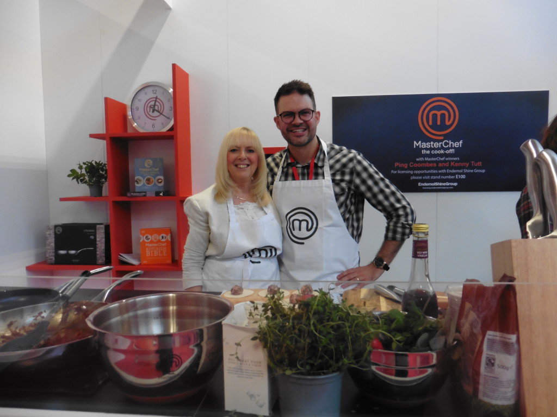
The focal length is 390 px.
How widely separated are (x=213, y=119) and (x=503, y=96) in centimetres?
200

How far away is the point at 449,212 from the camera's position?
106 inches

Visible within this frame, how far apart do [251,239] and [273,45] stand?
5.53ft

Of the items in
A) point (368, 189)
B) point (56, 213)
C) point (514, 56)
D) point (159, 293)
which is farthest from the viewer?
point (56, 213)

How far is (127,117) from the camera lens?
9.43ft

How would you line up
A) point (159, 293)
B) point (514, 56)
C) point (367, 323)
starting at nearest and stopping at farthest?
point (367, 323) < point (159, 293) < point (514, 56)

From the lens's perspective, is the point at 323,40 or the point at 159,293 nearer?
the point at 159,293

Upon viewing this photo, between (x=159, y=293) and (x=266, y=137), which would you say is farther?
(x=266, y=137)

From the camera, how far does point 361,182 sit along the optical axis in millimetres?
1848

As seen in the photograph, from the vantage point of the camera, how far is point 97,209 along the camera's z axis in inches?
119

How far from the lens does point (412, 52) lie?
2656mm

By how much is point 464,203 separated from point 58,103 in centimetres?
312

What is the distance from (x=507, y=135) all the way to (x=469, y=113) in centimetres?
29

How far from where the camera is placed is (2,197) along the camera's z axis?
2670 millimetres

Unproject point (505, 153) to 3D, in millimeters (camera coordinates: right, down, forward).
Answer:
(1522, -371, 2598)

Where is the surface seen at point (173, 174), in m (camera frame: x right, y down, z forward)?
(-0.80, -0.26, 2.92)

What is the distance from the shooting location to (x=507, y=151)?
8.52 feet

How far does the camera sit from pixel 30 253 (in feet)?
9.54

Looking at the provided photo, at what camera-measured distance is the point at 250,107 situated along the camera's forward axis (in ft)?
9.17

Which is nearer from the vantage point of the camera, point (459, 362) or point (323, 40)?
point (459, 362)

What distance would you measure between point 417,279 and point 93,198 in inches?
101

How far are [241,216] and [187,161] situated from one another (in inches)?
48.8

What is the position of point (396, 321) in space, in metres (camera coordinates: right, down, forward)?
(0.19, 0.18, 0.63)
